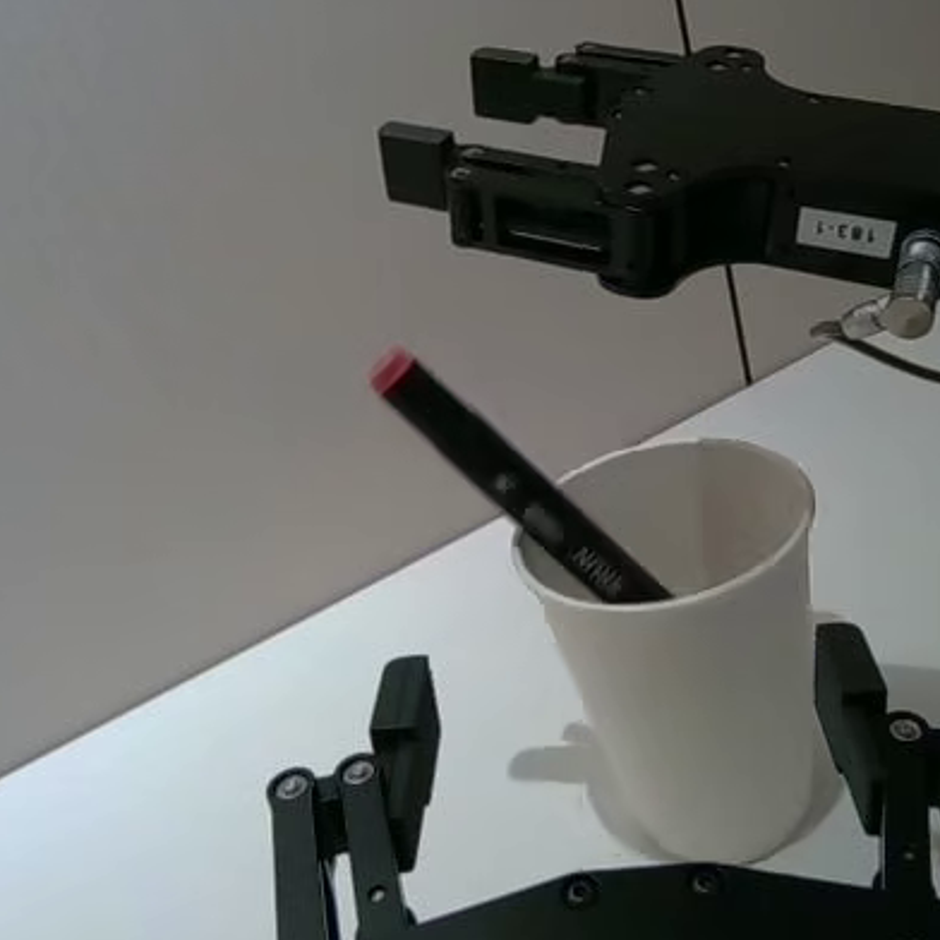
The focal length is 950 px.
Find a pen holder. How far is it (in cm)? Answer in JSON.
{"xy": [691, 679], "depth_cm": 25.1}
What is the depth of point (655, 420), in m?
0.568
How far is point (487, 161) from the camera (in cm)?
20.8
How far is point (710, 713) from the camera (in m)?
0.259
